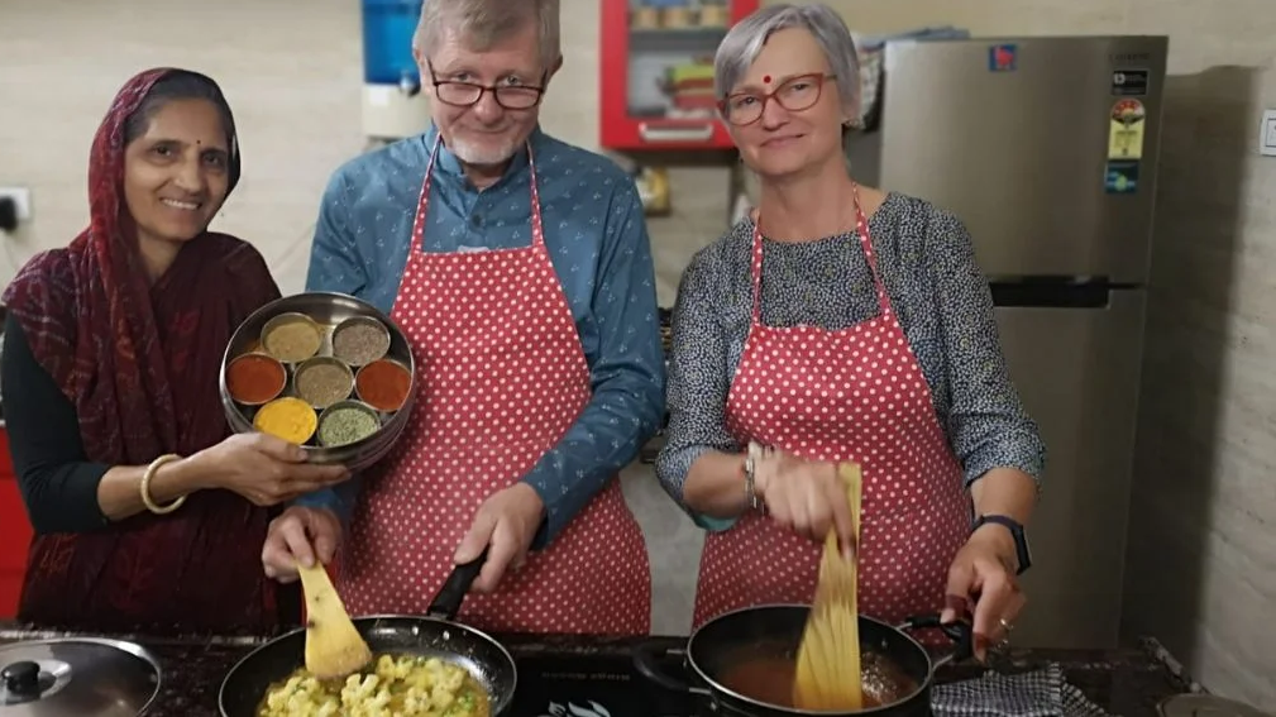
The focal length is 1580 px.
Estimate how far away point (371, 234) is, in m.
2.05
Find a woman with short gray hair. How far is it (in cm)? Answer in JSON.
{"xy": [839, 366], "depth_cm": 198.6}
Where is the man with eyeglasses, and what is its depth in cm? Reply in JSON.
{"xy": [495, 337], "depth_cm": 203.5}
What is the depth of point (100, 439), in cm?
192.0
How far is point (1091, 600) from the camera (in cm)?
308.3
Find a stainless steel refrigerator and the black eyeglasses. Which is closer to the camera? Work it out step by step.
Stainless steel refrigerator: pixel (1043, 264), depth ≈ 297.7 cm
Black eyeglasses: pixel (478, 90), depth ≈ 193.6 cm
Comparison: 193.6 < 297.7
Closer: black eyeglasses
